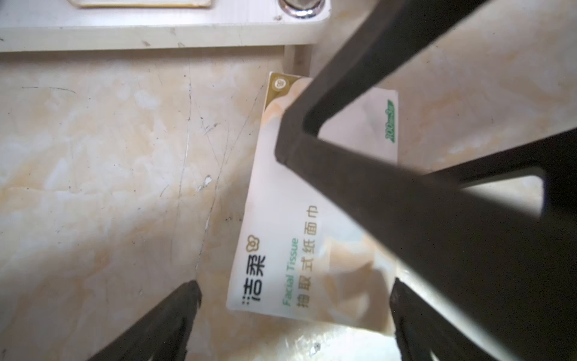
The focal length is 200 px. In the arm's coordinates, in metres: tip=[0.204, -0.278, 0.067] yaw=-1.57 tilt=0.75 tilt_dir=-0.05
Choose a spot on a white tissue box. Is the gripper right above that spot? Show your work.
White tissue box: at (281, 250)
Going straight down, the gripper lands at: (290, 291)
Error right in the picture ≈ -0.005 m
Error up in the picture ≈ 0.018 m
Picture right, in the arm's axes = (cos(yaw), sin(yaw)) = (cos(-1.57), sin(-1.57)) = (0.001, -1.000)
Picture up, in the arm's axes = (-sin(yaw), cos(yaw)) = (1.000, 0.001)
Move = error right × picture right + error up × picture up = -0.005 × (0.001, -1.000) + 0.018 × (1.000, 0.001) = (0.018, 0.005) m
Goal = tip + move = (0.204, -0.278) + (0.018, 0.005) = (0.222, -0.273) m
Length of the move = √(0.018² + 0.005²) = 0.019 m
Lined up (within 0.02 m)? 0.019 < 0.02, so yes
